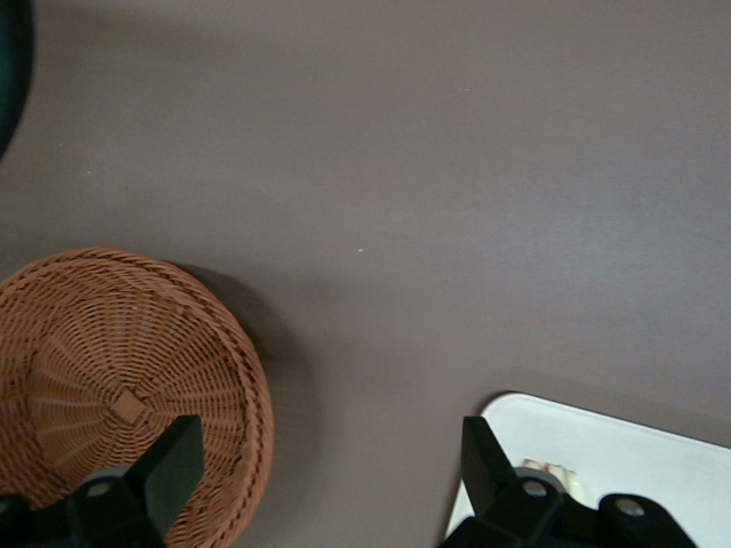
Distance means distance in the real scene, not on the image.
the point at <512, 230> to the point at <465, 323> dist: 3.6 in.
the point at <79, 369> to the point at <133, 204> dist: 6.4 in.
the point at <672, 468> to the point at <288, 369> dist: 13.6 in.
